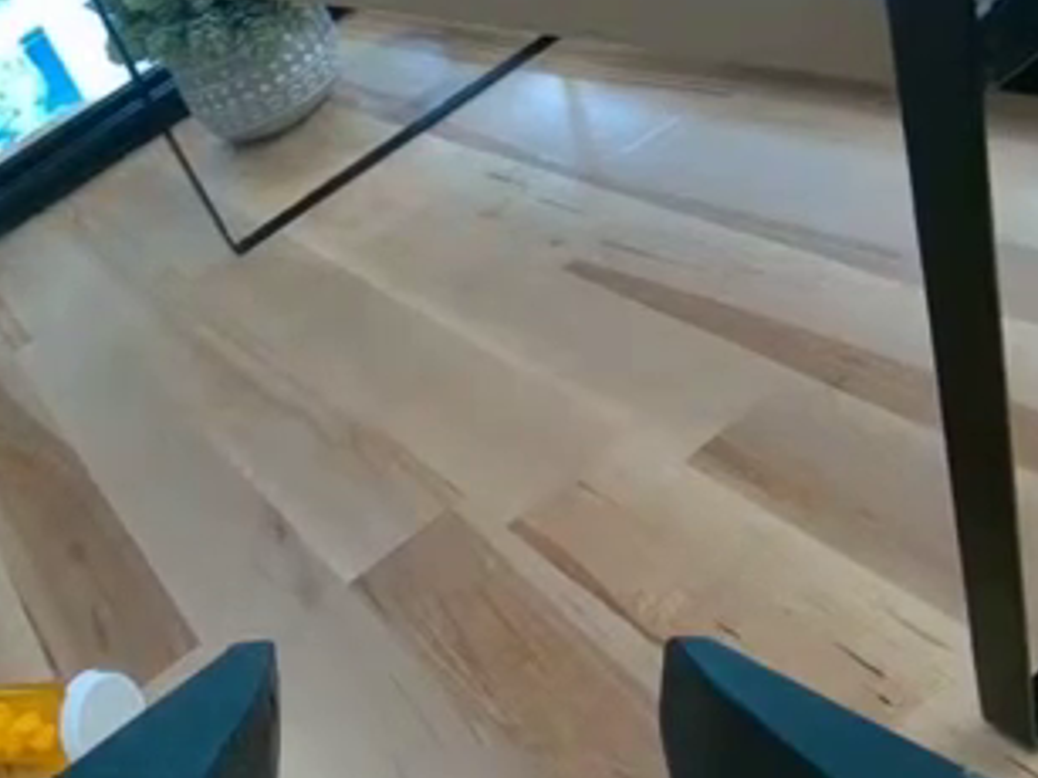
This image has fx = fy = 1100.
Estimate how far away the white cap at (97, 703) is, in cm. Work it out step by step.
Physical span ≈ 2.1 cm
Edges: (62, 731), (126, 681)
Span in the image = sqrt((126 - 62)^2 + (731 - 681)^2) = 81 px
Depth = focal length * physical span / span in the image = 1100 * 2.1 / 81 = 28.5 cm
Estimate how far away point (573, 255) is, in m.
0.391
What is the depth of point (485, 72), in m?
0.549
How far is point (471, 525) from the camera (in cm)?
31.1
